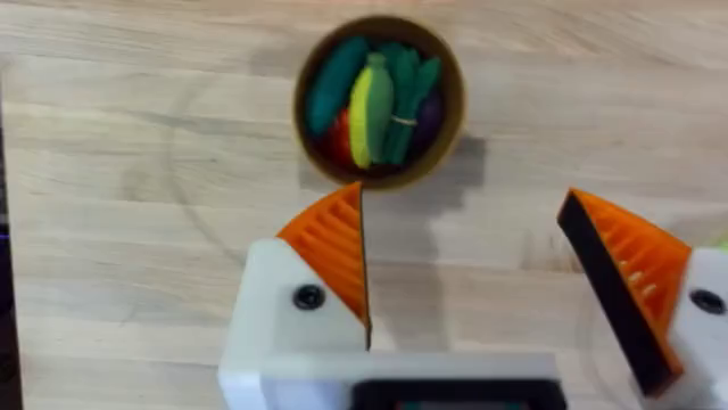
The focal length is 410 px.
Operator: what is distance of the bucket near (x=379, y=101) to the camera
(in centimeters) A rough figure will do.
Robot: 34 cm
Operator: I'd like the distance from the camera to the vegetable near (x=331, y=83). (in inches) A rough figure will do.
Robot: 14 in
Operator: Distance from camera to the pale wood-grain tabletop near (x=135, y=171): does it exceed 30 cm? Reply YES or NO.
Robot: YES
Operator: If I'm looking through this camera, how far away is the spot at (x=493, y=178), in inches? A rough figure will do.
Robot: 18 in
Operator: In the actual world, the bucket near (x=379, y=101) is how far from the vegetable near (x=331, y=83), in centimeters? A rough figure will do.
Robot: 5 cm
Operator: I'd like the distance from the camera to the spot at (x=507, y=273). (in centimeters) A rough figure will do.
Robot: 46 cm
